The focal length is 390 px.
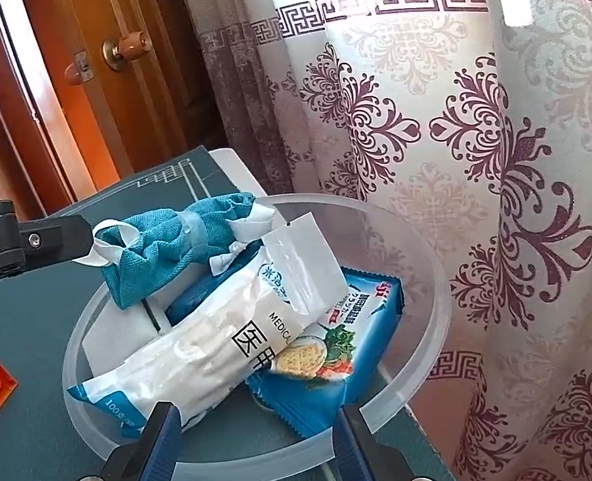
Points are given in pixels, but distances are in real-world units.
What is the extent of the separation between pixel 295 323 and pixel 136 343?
80 mm

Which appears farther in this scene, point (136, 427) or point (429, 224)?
point (429, 224)

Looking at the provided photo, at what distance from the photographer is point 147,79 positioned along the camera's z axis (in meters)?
0.709

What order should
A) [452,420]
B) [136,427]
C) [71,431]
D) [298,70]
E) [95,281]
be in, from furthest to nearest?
1. [298,70]
2. [452,420]
3. [95,281]
4. [71,431]
5. [136,427]

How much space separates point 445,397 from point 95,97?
705mm

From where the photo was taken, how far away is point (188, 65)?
2.934 ft

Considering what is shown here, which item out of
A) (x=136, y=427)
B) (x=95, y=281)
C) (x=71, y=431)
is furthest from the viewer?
(x=95, y=281)

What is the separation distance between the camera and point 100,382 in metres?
0.142

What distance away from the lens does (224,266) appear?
22.0 cm

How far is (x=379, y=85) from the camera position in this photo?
28.4 cm

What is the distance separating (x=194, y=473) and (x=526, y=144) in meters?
0.176

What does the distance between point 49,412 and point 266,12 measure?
72.4 centimetres

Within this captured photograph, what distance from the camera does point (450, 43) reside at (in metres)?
0.250

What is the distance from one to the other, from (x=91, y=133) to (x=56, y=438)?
77.44 inches

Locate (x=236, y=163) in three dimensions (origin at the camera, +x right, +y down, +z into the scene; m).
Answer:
(-0.077, -0.103, 0.505)

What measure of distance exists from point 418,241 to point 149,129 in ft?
2.121

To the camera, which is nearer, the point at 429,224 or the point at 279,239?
the point at 279,239

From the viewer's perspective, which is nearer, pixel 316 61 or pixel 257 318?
pixel 257 318

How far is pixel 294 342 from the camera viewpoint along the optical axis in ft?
0.604

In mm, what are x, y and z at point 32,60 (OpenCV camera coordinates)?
(-999, -781, 1162)

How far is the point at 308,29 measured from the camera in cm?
50.4

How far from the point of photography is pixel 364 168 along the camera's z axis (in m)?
0.338

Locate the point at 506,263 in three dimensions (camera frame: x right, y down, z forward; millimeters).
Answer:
(98, 6, 160)
